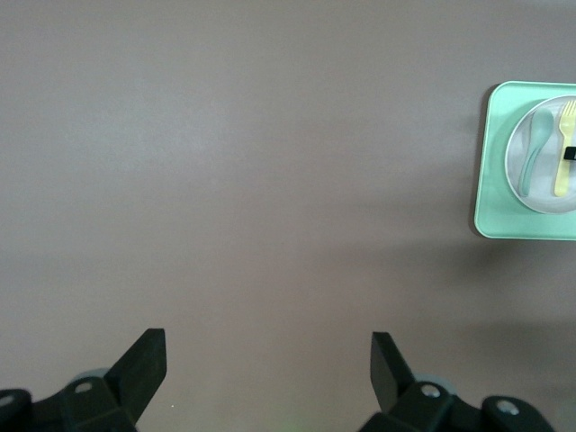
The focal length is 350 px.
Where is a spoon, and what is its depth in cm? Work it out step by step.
Pixel: (543, 119)
Opposite edges: (527, 194), (545, 108)
Apparent span = √((545 − 527)² + (194 − 108)²) = 88 px
Physical span ≈ 14.4 cm
Distance = focal length × physical span ÷ apparent span = 350 × 14.4 ÷ 88 = 57.3 cm
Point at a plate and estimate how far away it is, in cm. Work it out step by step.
Pixel: (541, 200)
Opposite edges: (540, 103), (540, 211)
Apparent span = 211 − 103 = 108 px
Physical span ≈ 18.4 cm
Distance = focal length × physical span ÷ apparent span = 350 × 18.4 ÷ 108 = 59.6 cm
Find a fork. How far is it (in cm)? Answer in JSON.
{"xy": [562, 123], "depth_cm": 58.4}
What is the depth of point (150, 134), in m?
0.579
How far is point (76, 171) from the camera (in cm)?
58.5
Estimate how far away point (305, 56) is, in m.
0.568
